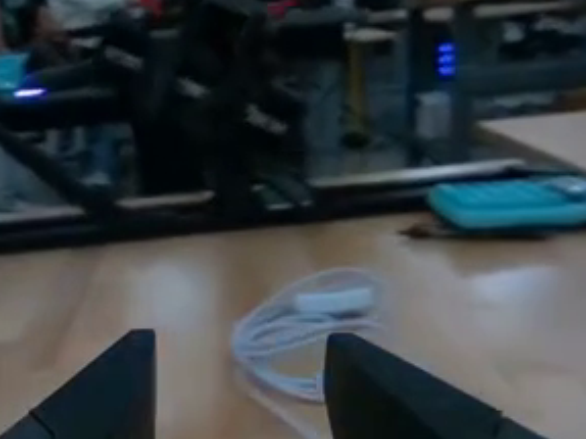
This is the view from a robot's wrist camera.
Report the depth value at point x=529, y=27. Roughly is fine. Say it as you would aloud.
two hundred sixty-three centimetres
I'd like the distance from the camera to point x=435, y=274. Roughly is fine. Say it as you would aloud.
sixty-two centimetres
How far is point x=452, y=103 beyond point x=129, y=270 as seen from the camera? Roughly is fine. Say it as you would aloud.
one hundred seventy-six centimetres
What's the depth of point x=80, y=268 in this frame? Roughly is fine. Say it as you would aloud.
sixty-nine centimetres
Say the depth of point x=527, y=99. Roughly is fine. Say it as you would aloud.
two hundred thirty-six centimetres
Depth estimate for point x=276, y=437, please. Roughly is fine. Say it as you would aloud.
forty centimetres
